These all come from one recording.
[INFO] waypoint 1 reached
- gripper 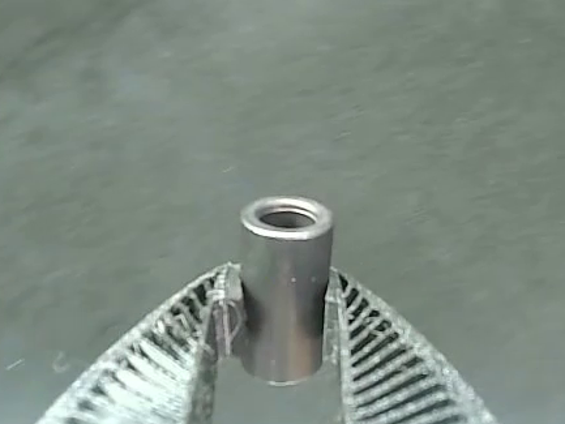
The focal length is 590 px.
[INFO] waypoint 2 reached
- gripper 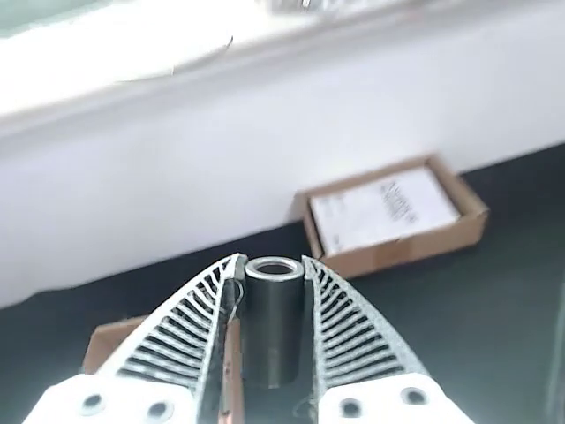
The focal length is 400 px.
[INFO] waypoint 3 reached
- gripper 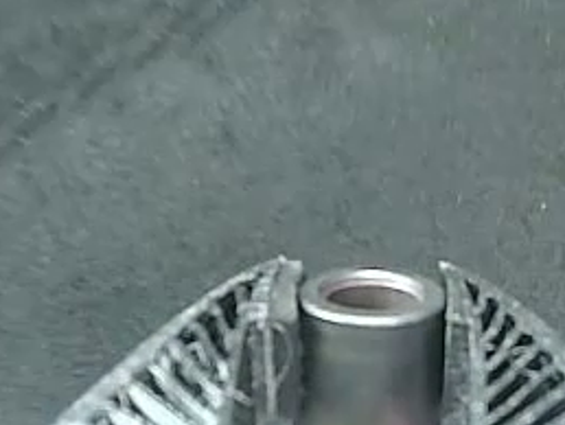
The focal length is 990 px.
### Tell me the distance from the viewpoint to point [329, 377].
Roughly 0.122 m.

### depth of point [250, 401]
Roughly 0.114 m.

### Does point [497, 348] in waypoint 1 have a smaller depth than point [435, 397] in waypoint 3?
No.

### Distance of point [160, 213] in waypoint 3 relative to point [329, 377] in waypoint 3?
Roughly 0.135 m.

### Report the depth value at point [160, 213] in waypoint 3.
Roughly 0.251 m.

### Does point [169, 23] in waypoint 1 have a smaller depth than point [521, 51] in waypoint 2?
Yes.

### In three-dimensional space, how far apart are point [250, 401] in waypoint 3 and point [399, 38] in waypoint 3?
Roughly 0.141 m.

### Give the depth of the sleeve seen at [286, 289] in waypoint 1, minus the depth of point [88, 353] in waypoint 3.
-0.129 m.

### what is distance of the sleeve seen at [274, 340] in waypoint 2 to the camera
Roughly 0.122 m.

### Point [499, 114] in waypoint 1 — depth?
Roughly 0.237 m.

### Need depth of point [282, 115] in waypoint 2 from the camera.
Roughly 0.432 m.

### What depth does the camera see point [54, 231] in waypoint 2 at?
Roughly 0.491 m.

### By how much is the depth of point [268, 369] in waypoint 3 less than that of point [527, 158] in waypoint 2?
0.389 m.

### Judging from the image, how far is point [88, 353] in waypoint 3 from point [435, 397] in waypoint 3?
Roughly 0.144 m.

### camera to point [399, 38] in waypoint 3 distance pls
Roughly 0.236 m.

